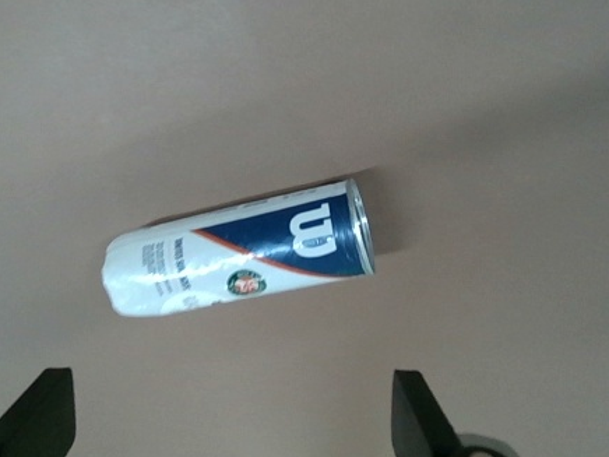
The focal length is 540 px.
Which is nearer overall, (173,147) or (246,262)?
(246,262)

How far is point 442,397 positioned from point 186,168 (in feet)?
1.021

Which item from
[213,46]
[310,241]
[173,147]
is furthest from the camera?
[173,147]

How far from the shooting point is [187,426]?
1.819 feet

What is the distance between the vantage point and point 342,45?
0.403m

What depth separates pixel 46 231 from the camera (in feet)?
1.584

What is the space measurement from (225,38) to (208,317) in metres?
0.251

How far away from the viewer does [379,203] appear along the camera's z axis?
0.449m

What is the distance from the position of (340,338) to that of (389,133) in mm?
192

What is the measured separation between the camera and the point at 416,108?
0.417 m

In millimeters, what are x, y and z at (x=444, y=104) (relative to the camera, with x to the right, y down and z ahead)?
(106, -95, 414)

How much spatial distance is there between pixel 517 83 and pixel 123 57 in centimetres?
30.4

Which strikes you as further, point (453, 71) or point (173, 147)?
point (173, 147)

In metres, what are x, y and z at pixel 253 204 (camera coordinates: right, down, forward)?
(-0.040, -0.019, 0.416)

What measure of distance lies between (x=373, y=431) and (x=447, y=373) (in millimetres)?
95

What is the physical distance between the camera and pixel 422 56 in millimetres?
402

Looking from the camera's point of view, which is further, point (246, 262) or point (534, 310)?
point (534, 310)

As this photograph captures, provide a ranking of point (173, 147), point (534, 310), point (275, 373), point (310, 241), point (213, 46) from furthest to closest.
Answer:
point (275, 373)
point (534, 310)
point (173, 147)
point (213, 46)
point (310, 241)

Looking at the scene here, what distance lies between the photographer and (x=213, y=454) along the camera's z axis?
0.566 meters

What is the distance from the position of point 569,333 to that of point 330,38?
1.045 ft

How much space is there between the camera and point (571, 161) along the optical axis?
1.390 ft

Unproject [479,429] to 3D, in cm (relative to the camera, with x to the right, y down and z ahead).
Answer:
(16.2, 18.6, 52.4)

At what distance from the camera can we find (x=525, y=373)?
498 mm
